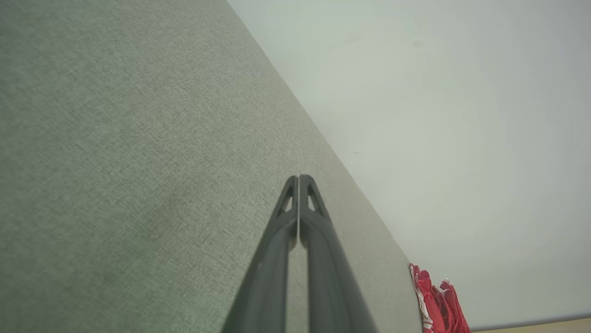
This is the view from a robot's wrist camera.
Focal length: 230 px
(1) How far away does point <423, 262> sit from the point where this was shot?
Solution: Roughly 912 millimeters.
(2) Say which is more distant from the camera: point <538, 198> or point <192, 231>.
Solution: It's point <538, 198>.
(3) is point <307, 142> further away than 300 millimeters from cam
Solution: yes
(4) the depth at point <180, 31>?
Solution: Depth: 251 millimeters.
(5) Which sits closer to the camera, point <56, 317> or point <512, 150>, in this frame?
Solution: Point <56, 317>, by the look of it.
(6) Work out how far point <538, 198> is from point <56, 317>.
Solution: It's about 1041 millimeters.
